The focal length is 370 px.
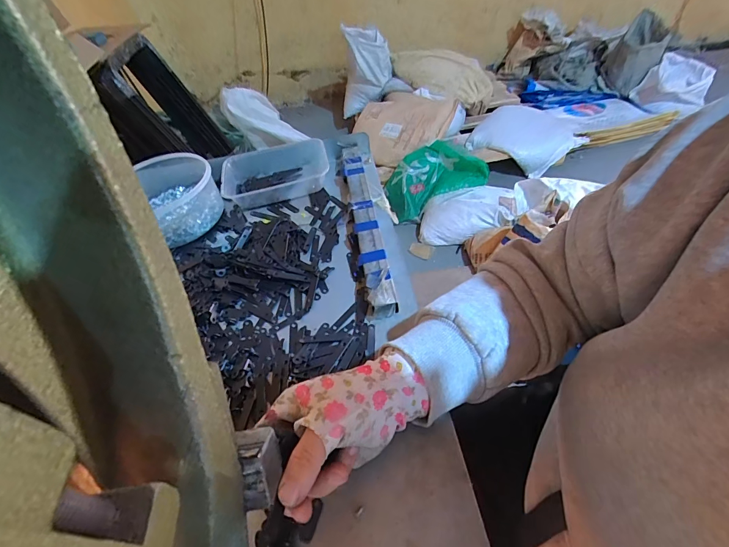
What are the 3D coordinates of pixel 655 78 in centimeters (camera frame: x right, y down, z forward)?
(161.5, -108.2, 204.0)

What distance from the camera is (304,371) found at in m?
0.36

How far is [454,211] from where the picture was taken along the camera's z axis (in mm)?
1632

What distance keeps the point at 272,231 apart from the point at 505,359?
331 millimetres

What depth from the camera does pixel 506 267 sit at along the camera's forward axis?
1.106 ft

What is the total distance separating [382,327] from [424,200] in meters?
1.44

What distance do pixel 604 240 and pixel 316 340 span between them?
270mm

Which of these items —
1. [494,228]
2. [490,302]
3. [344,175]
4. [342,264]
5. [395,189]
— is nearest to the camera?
[490,302]

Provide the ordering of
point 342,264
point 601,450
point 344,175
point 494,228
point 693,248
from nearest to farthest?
point 693,248 → point 601,450 → point 342,264 → point 344,175 → point 494,228

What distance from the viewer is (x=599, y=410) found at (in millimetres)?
263

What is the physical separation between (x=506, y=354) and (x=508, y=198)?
1.54m

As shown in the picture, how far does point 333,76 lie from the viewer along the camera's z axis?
2.62 meters

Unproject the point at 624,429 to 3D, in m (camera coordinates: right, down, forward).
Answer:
(0.168, 0.101, 0.237)

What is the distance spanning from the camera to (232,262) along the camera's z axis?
0.46 metres

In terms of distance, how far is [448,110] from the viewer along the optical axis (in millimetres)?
2009

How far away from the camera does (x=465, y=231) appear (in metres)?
1.59

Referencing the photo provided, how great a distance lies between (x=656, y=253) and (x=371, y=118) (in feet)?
6.33

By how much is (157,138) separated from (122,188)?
151.0 centimetres

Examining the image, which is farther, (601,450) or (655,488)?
(601,450)

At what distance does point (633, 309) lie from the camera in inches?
10.23

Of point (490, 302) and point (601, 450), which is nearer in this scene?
point (601, 450)

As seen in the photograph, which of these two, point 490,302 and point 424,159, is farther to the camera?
point 424,159

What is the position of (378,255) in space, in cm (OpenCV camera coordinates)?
(1.7, -2.2, 43.8)
